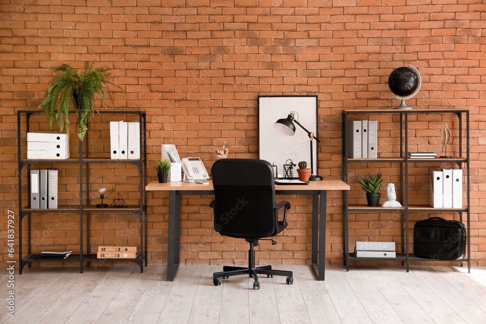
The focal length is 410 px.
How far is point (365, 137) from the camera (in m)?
3.99
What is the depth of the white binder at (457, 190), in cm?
397.7
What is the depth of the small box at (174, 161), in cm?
398.4
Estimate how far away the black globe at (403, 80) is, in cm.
392.8
